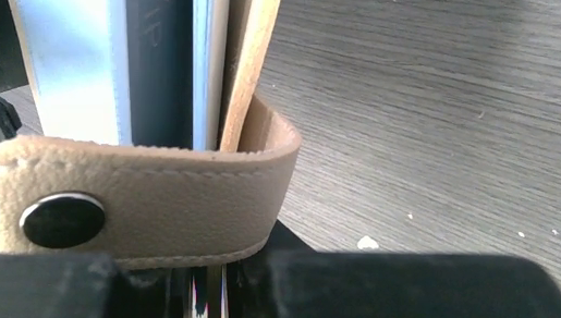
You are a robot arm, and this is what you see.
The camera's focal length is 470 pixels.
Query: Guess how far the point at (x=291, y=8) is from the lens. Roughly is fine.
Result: In this image, the depth of the point at (x=291, y=8) is roughly 0.26 meters.
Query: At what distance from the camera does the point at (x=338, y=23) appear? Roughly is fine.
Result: Seen from the camera, the point at (x=338, y=23) lies at a depth of 0.24 meters.
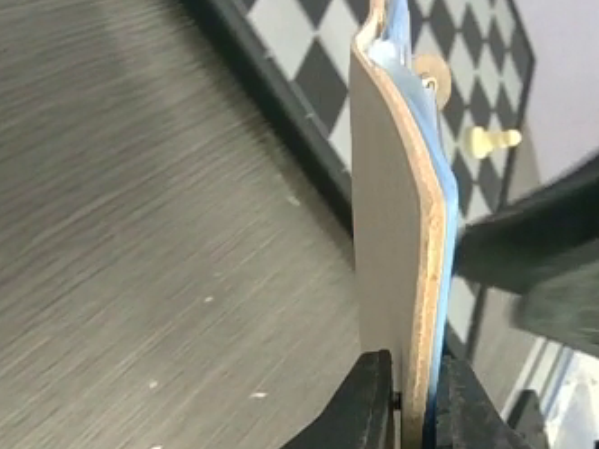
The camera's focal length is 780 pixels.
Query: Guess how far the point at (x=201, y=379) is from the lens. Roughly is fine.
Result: In this image, the depth of the point at (x=201, y=379) is roughly 0.32 meters.
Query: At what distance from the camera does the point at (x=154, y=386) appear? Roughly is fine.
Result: Seen from the camera, the point at (x=154, y=386) lies at a depth of 0.30 meters.
